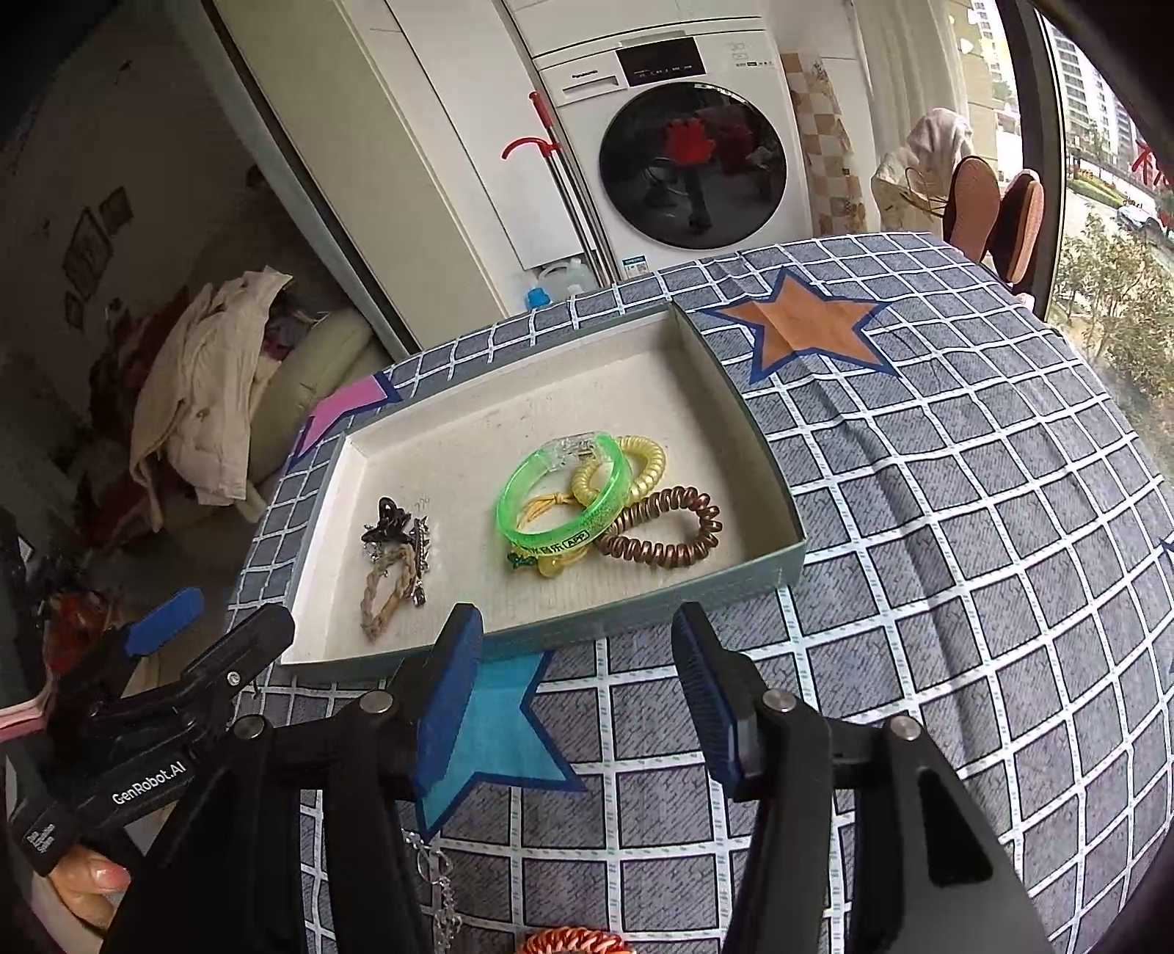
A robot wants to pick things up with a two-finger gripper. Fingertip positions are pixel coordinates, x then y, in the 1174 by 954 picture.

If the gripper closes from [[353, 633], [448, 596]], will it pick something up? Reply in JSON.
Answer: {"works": false, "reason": "slips"}

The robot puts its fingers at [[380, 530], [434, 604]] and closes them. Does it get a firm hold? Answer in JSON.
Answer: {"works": true}

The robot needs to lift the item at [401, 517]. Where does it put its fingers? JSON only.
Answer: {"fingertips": [[354, 594], [445, 557]]}

